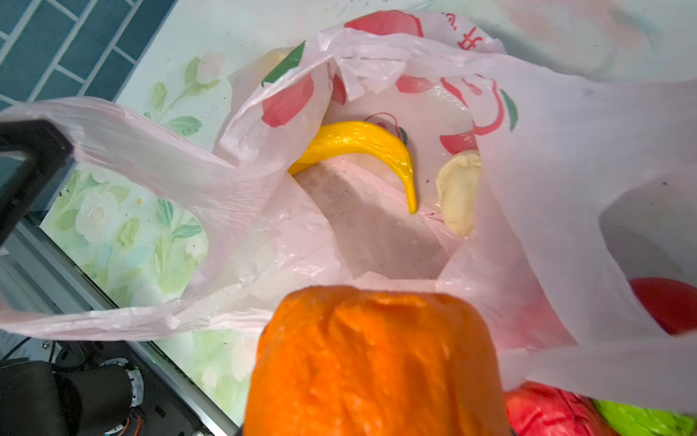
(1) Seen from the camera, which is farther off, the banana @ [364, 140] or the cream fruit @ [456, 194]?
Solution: the banana
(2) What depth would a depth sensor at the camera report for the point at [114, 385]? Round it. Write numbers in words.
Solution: thirty-one centimetres
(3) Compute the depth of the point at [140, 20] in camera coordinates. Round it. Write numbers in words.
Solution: forty-seven centimetres
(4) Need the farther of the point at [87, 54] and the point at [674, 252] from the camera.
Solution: the point at [87, 54]
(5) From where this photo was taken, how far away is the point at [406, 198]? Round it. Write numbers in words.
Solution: thirty-one centimetres
